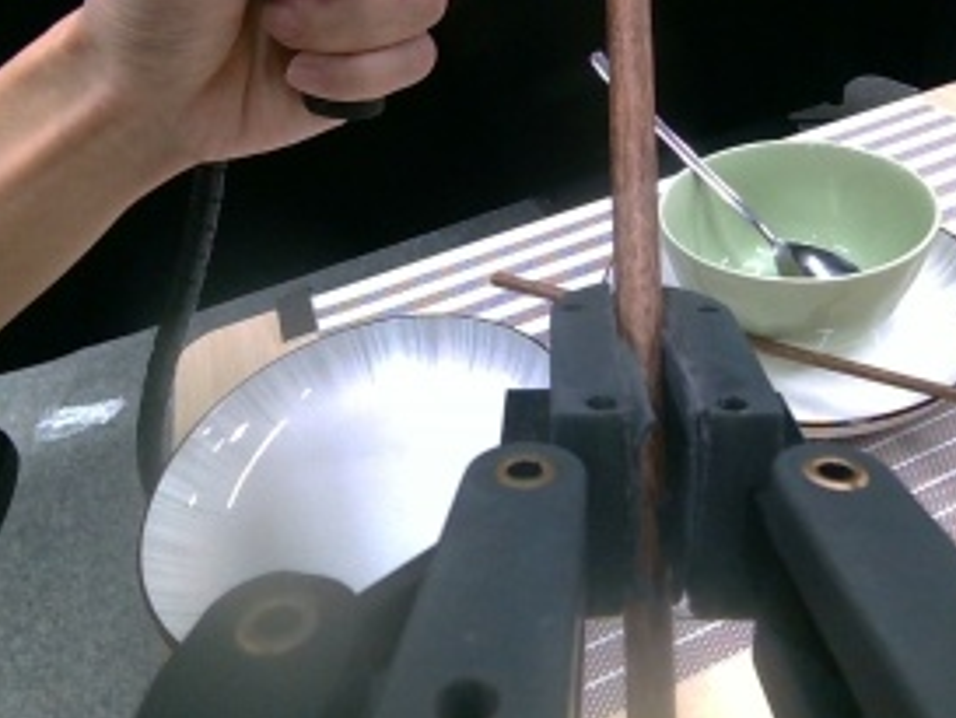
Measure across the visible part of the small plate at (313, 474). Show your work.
True size: about 17.6 cm
Opposite edges: (146, 590), (525, 337)
Apparent size = sqrt((525 - 146)^2 + (590 - 337)^2) = 456 px
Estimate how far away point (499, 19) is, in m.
1.29
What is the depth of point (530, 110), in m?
1.42
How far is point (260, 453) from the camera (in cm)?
33.6
